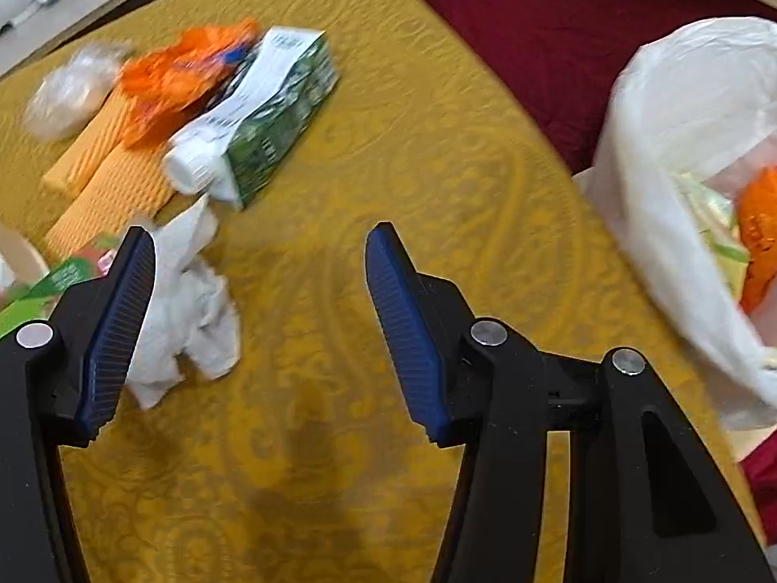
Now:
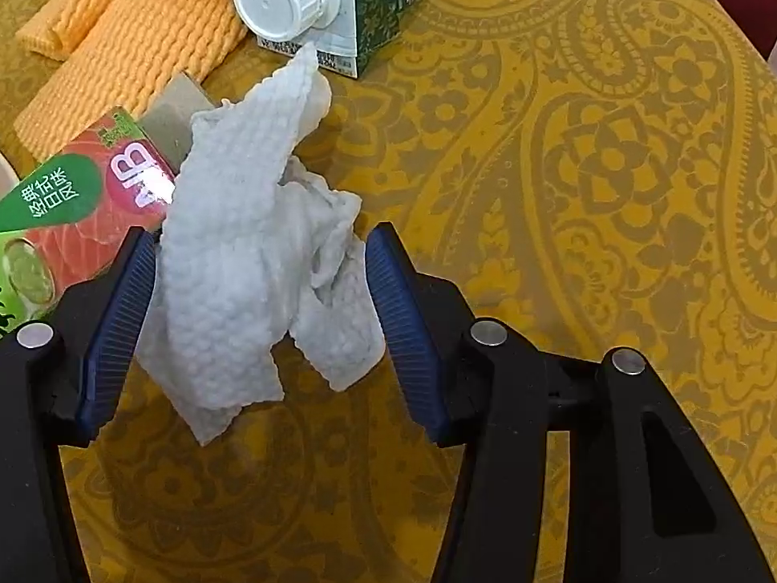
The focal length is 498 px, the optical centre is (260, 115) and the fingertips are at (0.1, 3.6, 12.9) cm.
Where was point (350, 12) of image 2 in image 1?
[227, 176]
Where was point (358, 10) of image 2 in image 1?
[233, 173]
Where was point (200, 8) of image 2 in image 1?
[154, 168]
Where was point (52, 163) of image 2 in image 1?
[68, 261]
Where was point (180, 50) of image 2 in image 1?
[142, 195]
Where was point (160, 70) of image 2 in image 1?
[131, 207]
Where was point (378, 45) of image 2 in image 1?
[255, 189]
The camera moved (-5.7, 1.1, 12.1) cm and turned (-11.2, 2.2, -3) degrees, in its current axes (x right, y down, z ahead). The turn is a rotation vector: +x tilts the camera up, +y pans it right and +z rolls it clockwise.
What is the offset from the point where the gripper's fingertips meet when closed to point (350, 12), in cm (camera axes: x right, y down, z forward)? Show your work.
In image 1: (227, 176)
Lens distortion: small
Corrected for the turn = (227, 176) rotated by (11.2, -2.2, 3) degrees = (207, 76)
Disparity in x = 207 - 350 = -143 px
Pixels from centre = 207 - 260 = -53 px
Depth = (focal length × move right - pixels from centre × move ahead) / disparity = (498 × (-5.7) - (-53) × 12.1) / (-143) = (-2838.6 - (-641.3)) / (-143) = -2197.3 / (-143) = 15.4 cm
Right of the camera = (x - centre x) × depth / focal length = (350 - 260) × 15.4 / 498 = 2.8 cm
Down from the camera = (y - centre y) × depth / focal length = (12 - 115) × 15.4 / 498 = -3.2 cm
Offset = (right, down, depth) - fingertips = (2.8, -3.2, 15.4) - (0.1, 3.6, 12.9) = (2.7, -6.8, 2.5) cm
Between the fingers? no
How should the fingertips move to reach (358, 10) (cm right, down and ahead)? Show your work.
In image 1: (233, 173)
Lens distortion: small
Corrected for the turn = (233, 173) rotated by (11.2, -2.2, 3) degrees = (213, 73)
Disparity in x = 213 - 358 = -145 px
Pixels from centre = 213 - 260 = -47 px
Depth = (focal length × move right - pixels from centre × move ahead) / disparity = (498 × (-5.7) - (-47) × 12.1) / (-145) = (-2838.6 - (-568.7)) / (-145) = -2269.9 / (-145) = 15.7 cm
Right of the camera = (x - centre x) × depth / focal length = (358 - 260) × 15.7 / 498 = 3.1 cm
Down from the camera = (y - centre y) × depth / focal length = (10 - 115) × 15.7 / 498 = -3.3 cm
Offset = (right, down, depth) - fingertips = (3.1, -3.3, 15.7) - (0.1, 3.6, 12.9) = (3.0, -6.9, 2.8) cm
Between the fingers? no
